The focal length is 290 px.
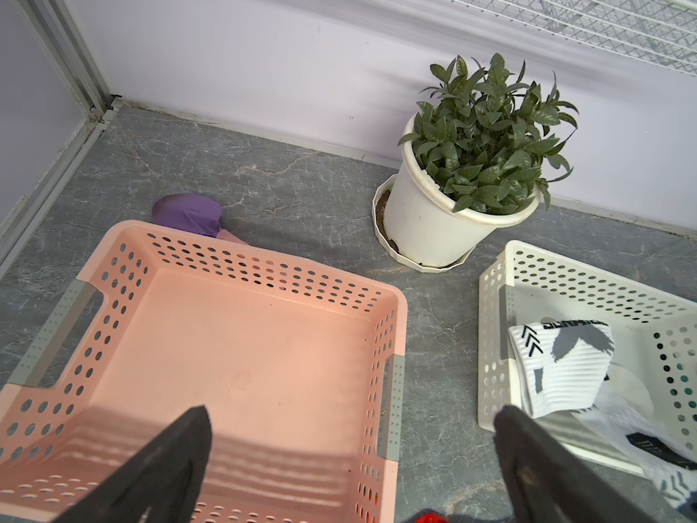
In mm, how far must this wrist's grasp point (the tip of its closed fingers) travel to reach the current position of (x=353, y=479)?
252

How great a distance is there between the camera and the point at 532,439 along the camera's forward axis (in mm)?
79

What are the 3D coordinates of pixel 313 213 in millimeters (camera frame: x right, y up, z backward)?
(-51, 67, -433)

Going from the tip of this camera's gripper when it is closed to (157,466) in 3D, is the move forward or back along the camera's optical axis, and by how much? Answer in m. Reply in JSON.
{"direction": "back", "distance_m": 0.025}

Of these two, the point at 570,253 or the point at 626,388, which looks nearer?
the point at 626,388

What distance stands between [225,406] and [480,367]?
0.972 ft

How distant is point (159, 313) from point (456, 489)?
0.369 metres

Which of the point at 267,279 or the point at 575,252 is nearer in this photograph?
the point at 267,279

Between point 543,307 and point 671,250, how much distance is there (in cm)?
35.6

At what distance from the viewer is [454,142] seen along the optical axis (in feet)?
1.009

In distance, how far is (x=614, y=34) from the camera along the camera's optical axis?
0.239m

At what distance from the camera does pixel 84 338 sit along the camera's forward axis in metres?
0.263

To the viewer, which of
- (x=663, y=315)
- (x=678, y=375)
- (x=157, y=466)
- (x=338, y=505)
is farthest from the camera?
(x=663, y=315)

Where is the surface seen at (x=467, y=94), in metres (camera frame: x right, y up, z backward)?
(0.123, 0.163, -0.304)

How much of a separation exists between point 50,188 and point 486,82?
53.4 centimetres

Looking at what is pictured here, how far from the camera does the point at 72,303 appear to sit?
24.2cm

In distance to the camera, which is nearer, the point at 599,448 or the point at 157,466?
the point at 157,466

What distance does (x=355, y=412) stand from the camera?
1.066 feet

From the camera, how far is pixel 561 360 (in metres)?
0.320

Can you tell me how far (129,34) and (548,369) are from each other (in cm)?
65.3

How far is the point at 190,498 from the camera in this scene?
86 mm

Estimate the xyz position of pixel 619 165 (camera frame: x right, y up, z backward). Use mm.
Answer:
(463, 154, -502)

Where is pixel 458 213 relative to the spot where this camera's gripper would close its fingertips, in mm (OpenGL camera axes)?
(113, 95, -206)

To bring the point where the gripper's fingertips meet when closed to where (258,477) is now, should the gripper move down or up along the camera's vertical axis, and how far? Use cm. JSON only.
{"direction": "down", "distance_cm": 14.4}

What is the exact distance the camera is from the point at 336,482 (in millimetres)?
295

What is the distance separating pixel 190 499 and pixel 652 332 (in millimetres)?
570

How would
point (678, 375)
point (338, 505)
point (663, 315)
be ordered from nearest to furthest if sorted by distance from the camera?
point (338, 505)
point (678, 375)
point (663, 315)
